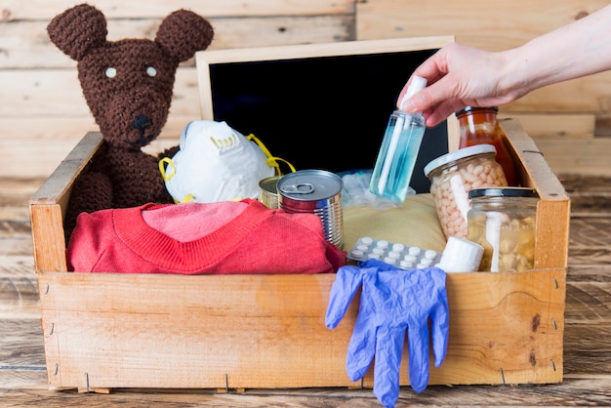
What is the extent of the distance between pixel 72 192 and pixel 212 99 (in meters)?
0.32

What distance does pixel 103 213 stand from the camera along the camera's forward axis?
913 mm

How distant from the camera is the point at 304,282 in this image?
84 centimetres

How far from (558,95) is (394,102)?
0.54 m

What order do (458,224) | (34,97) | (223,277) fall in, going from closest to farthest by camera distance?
(223,277)
(458,224)
(34,97)

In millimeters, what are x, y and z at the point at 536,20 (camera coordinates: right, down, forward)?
(458, -365, 1497)

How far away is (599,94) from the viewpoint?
5.17 feet

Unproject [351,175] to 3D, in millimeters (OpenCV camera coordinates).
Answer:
(75, -46, 1216)

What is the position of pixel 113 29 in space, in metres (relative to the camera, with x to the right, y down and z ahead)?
(-0.39, -0.35, 1.53)

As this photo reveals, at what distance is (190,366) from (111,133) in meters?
0.38

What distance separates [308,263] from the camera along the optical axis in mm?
847

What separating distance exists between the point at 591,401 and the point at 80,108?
117 cm

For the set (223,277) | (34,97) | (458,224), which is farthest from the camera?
(34,97)

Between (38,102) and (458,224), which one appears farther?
(38,102)

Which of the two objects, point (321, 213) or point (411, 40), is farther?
point (411, 40)

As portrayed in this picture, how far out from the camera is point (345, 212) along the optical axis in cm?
112

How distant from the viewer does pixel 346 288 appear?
2.69 ft

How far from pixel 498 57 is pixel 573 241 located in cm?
54

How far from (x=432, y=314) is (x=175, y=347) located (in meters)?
0.30

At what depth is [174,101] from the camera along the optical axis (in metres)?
1.59

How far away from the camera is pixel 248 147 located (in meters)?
1.10

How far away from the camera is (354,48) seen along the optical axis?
1194mm

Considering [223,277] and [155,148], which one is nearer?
[223,277]
